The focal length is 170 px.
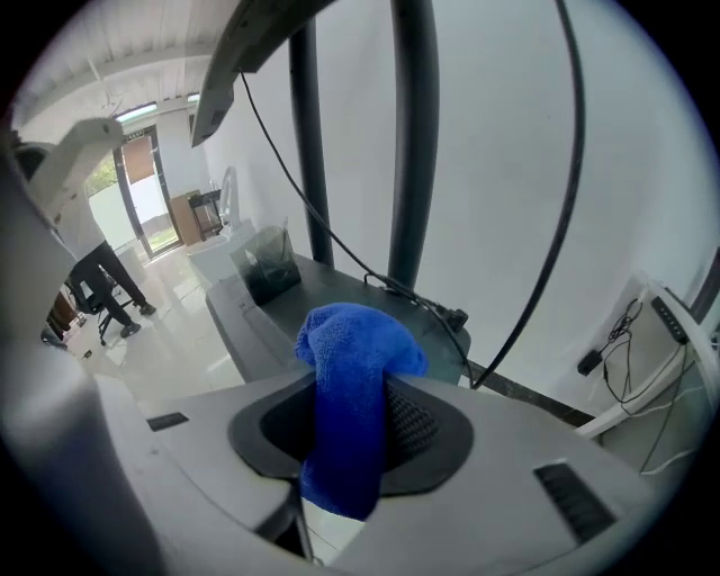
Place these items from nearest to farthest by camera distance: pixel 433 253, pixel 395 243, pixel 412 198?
1. pixel 412 198
2. pixel 395 243
3. pixel 433 253

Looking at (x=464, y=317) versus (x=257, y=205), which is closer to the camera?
(x=464, y=317)

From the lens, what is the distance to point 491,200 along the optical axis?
0.393m

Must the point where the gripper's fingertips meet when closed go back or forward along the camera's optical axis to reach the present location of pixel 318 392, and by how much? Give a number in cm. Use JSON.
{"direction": "back", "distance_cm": 2.1}

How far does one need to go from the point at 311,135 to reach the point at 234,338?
1.187 feet

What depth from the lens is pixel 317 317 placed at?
116 mm

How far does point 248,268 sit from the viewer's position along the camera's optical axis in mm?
248

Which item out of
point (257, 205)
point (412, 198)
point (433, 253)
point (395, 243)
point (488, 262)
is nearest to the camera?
point (412, 198)

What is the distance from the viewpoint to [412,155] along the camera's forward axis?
0.161m

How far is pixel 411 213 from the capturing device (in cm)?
20.1

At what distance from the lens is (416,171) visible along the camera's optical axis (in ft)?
0.556

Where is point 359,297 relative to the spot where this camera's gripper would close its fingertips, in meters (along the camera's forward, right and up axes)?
(0.179, 0.010, 0.033)

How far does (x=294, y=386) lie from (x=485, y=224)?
0.604 metres

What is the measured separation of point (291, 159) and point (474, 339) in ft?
4.238

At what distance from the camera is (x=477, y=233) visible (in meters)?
0.464

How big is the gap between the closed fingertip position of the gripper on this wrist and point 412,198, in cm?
19.4

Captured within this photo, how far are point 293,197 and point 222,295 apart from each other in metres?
0.820

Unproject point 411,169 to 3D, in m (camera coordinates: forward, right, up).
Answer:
(0.170, 0.062, 0.135)

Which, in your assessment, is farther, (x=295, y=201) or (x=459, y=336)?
(x=295, y=201)

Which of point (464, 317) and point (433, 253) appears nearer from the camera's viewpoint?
point (464, 317)

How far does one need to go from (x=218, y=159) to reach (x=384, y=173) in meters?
2.158

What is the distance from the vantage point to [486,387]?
690 mm

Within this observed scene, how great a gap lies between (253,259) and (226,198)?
1.456m

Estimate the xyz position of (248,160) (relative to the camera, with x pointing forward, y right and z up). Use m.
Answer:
(1.034, -0.868, 0.995)

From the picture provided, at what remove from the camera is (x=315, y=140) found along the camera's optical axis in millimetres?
242

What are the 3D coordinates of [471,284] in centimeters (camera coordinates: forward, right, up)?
(54.8, 41.2, 0.6)

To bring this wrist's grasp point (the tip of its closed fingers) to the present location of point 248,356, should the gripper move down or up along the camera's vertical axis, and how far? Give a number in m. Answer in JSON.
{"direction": "down", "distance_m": 0.045}
